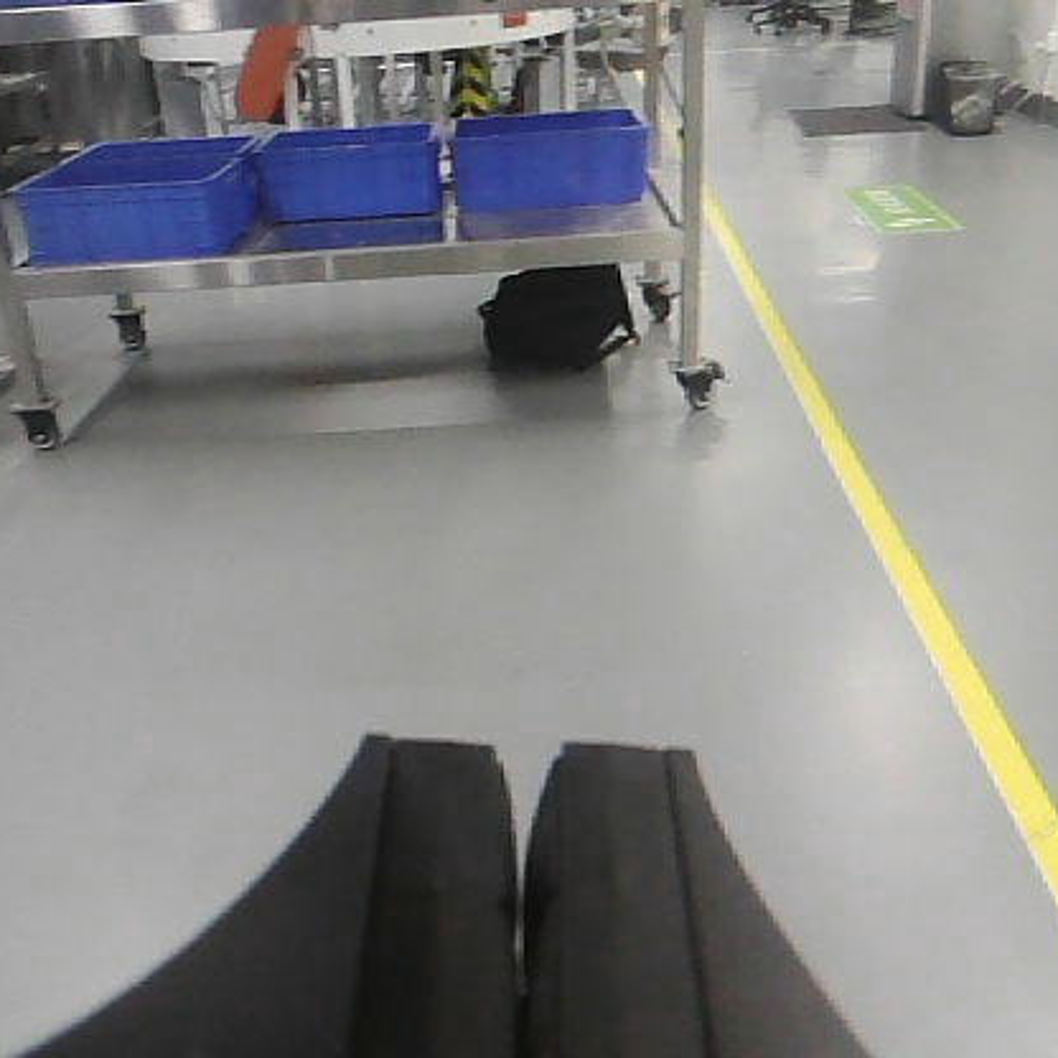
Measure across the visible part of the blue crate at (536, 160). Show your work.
Physical size ~ 43.1 cm
Edge pixels: (455, 166), (648, 154)
Size in the image = sqrt((648 - 455)**2 + (166 - 154)**2) = 193 px
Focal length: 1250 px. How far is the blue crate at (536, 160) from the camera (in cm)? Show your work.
Depth = focal length * physical size / size in the image = 1250 * 43.1 / 193 = 279.1 cm
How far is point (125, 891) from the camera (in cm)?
145.9
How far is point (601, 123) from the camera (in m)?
3.01
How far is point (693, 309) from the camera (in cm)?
259.4
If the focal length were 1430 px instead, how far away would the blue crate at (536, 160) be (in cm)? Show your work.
Depth = focal length * physical size / size in the image = 1430 * 43.1 / 193 = 319.3 cm
